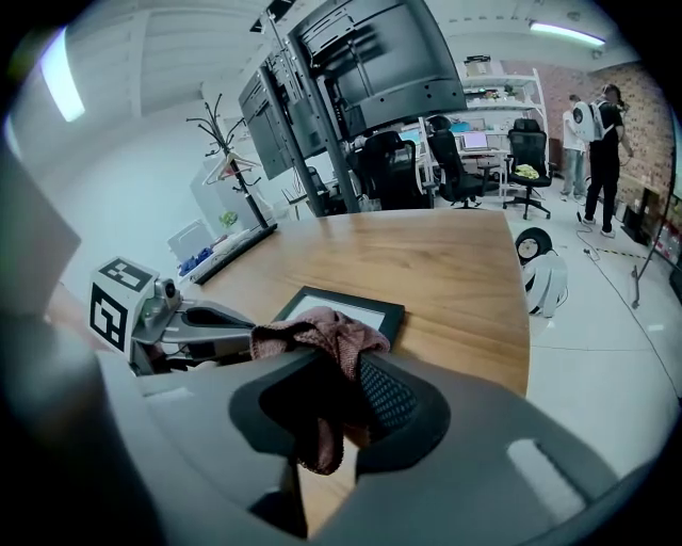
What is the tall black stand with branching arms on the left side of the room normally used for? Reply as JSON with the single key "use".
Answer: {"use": "hanging coats and clothes"}
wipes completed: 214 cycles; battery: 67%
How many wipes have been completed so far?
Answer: 214 cycles
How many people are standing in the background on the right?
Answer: Two people
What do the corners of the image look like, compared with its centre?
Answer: The corners are dark, while the centre is bright and clearly visible.
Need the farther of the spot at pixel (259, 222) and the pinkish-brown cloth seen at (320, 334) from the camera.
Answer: The spot at pixel (259, 222)
